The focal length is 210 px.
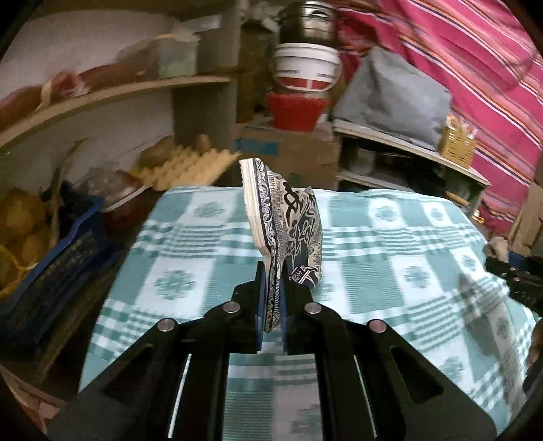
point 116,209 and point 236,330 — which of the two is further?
point 116,209

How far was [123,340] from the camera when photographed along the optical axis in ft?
0.472

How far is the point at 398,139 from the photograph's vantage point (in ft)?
2.266

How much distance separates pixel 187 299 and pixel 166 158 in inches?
21.23

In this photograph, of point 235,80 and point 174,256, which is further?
point 235,80

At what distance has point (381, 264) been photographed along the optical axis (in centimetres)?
25.6

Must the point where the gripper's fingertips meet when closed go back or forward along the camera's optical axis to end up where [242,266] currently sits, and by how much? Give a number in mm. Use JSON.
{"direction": "forward", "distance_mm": 117}

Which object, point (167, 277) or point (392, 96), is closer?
point (167, 277)

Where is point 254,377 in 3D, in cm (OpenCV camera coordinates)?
(-1.5, 14.0, 14.2)

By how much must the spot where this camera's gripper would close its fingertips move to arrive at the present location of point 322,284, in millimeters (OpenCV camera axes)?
(59, 45, 101)

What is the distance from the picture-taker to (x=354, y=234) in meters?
0.305

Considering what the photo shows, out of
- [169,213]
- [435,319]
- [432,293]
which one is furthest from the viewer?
[169,213]

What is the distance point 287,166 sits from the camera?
0.687m

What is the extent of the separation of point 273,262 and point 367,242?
9.29 inches

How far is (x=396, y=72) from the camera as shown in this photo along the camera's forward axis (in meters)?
0.573

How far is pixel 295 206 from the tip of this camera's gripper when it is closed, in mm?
45

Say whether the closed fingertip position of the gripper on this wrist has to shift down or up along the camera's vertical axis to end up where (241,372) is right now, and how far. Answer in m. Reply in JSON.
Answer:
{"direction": "down", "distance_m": 0.102}

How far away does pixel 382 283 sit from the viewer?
230 millimetres

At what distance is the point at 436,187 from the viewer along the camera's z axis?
0.677 meters

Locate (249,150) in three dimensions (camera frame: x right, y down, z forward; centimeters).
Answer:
(-7.7, -22.7, 70.0)

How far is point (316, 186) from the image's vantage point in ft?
2.246

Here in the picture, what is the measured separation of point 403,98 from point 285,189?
825 mm

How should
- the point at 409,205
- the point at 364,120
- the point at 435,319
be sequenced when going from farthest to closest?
the point at 364,120
the point at 409,205
the point at 435,319

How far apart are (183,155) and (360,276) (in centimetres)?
64.8

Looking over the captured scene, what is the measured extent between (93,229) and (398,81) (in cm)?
101.8

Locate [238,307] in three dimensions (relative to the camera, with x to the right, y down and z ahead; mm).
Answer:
(-12, 35, 73)

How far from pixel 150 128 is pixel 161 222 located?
488mm
